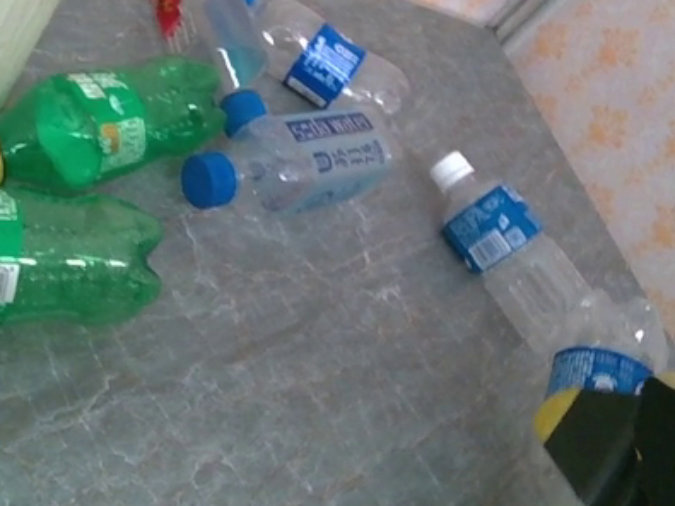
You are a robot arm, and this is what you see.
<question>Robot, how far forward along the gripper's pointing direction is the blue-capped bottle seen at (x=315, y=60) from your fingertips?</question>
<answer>approx. 16.6 inches</answer>
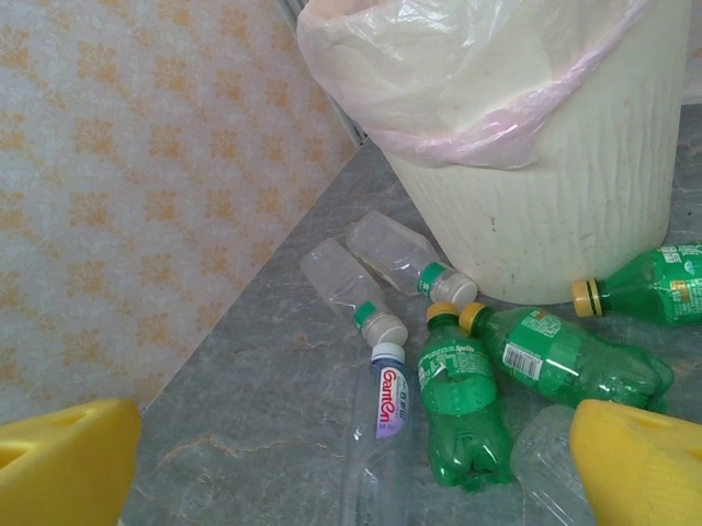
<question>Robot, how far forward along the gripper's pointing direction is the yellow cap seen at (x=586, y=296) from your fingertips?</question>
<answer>approx. 9.1 inches</answer>
